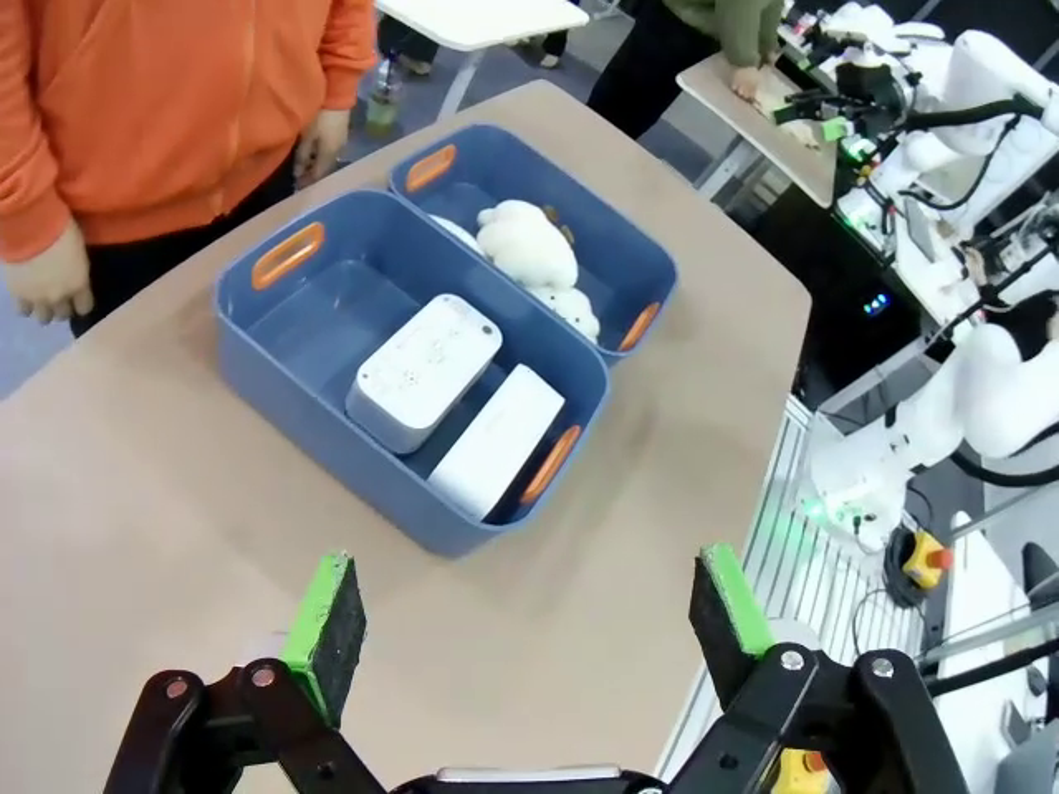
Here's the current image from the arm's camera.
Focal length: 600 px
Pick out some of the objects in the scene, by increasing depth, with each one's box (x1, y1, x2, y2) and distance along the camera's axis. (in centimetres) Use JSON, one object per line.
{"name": "white power strip box", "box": [429, 364, 564, 521], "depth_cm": 41.6}
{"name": "white power strip box", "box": [346, 294, 503, 455], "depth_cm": 44.1}
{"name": "blue storage bin", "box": [215, 192, 609, 556], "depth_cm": 49.5}
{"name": "white plush toy", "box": [477, 202, 577, 289], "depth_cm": 57.3}
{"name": "white plush toy", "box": [528, 288, 601, 342], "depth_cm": 57.8}
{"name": "blue storage bin", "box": [391, 126, 677, 364], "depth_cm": 67.4}

